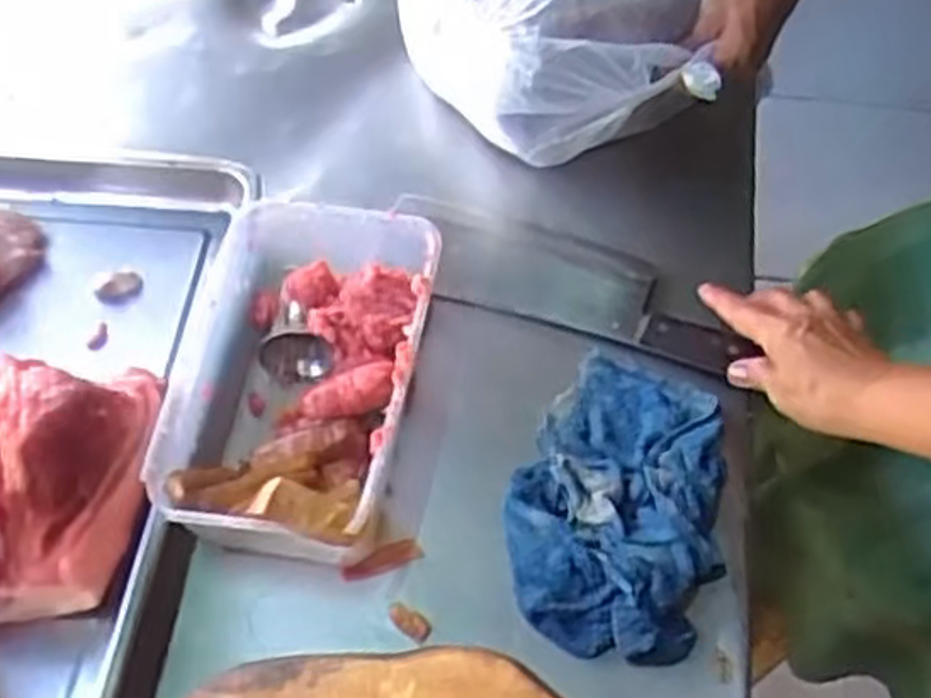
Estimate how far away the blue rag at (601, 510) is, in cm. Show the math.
Edge pixels: (598, 354), (598, 658)
Actual span ≈ 20.9 cm
Span in pixels = 658 - 354 = 304 px
Focal length ≈ 1090 px
Depth = focal length · actual span / span in pixels = 1090 · 20.9 / 304 = 74.9 cm
